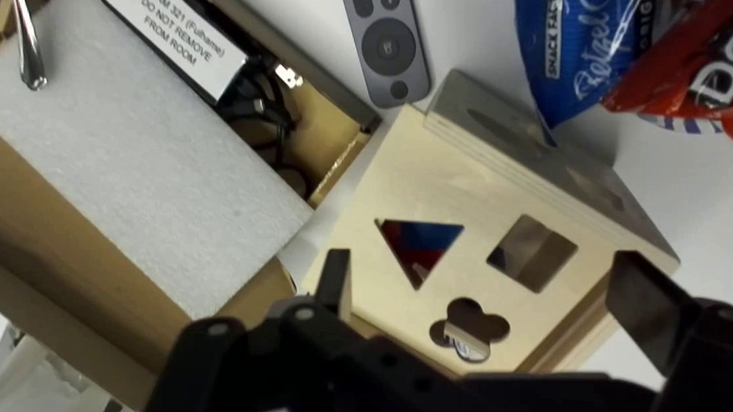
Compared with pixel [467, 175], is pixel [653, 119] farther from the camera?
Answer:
Yep.
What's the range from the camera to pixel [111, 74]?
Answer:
352 mm.
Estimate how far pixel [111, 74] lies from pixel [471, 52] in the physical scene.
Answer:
257 mm.
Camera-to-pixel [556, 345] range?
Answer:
267 mm.
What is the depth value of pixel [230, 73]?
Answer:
345 mm.
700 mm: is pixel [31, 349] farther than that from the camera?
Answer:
Nope.
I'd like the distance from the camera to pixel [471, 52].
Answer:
342 mm.
